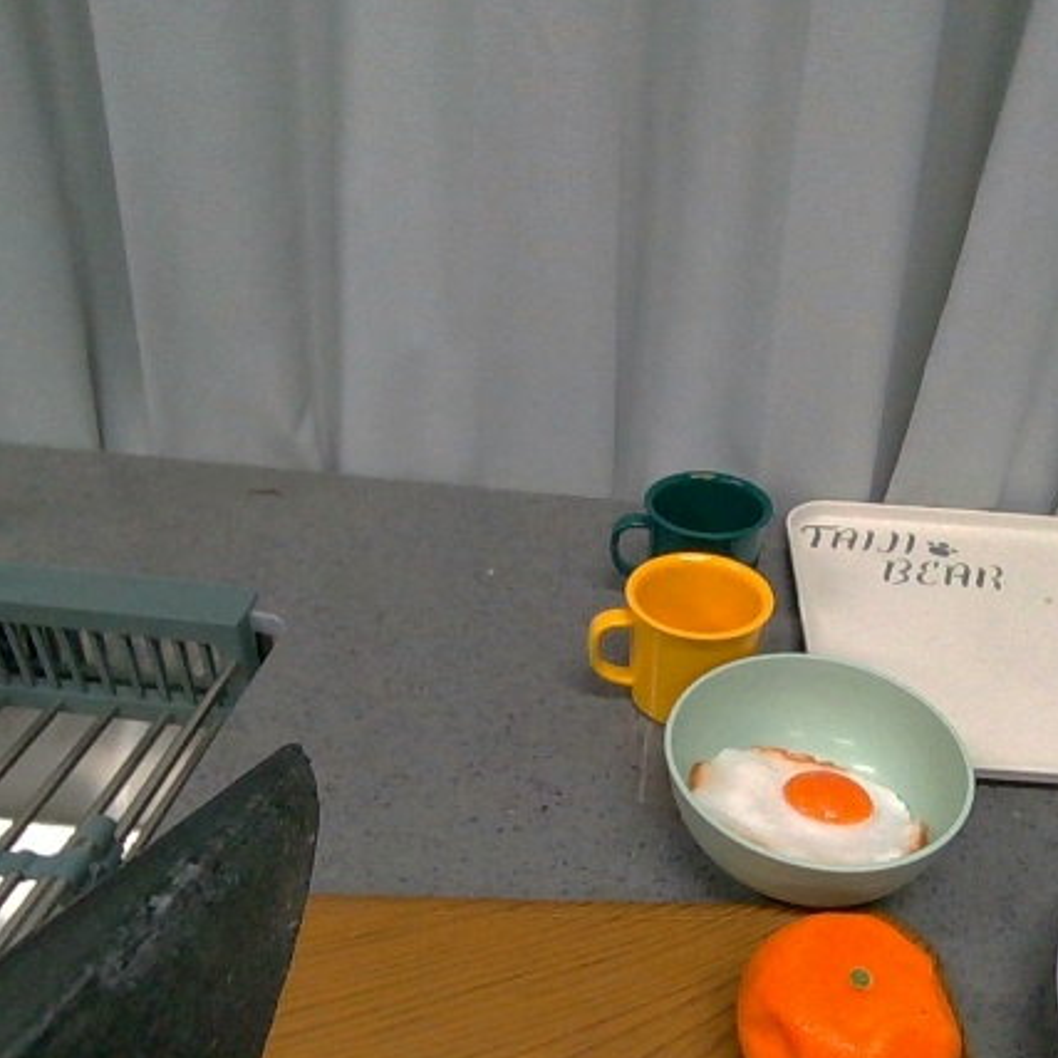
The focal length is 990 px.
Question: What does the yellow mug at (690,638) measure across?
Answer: It measures about 8.8 cm.

